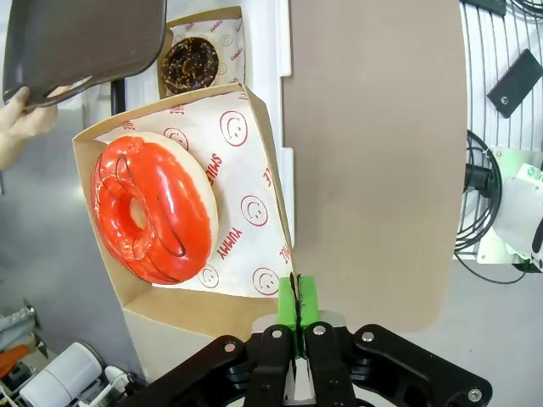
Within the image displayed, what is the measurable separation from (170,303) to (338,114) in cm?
32.8

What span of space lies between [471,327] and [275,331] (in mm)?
1057

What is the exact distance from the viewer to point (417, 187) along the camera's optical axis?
40.4 centimetres

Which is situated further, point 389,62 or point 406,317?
point 406,317

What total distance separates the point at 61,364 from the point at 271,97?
2.921 meters

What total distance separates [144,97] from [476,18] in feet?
2.072

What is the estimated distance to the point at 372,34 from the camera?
36.0 cm

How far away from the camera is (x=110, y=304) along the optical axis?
203.6 centimetres

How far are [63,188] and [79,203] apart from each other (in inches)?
7.97

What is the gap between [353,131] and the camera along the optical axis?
0.407 metres

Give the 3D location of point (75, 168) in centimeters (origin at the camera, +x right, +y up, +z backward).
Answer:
(-130.2, 26.1, -176.9)

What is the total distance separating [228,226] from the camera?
170 millimetres

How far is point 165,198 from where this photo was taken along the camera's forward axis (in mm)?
138

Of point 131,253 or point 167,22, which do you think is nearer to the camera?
point 131,253

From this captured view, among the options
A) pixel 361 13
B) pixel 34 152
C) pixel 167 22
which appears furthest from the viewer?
pixel 34 152

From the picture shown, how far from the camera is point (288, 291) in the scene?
0.440 ft

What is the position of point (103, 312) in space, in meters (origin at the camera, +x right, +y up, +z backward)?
(-1.316, -0.836, -2.095)

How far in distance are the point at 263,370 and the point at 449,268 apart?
1.452 ft

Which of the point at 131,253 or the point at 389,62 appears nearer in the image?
the point at 131,253

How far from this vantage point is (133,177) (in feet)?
0.468

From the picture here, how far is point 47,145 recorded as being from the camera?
180.7cm

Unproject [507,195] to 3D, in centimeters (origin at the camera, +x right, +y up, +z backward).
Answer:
(43.5, 2.1, -44.2)

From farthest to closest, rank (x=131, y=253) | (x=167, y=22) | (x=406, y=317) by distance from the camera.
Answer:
(x=406, y=317) > (x=167, y=22) > (x=131, y=253)
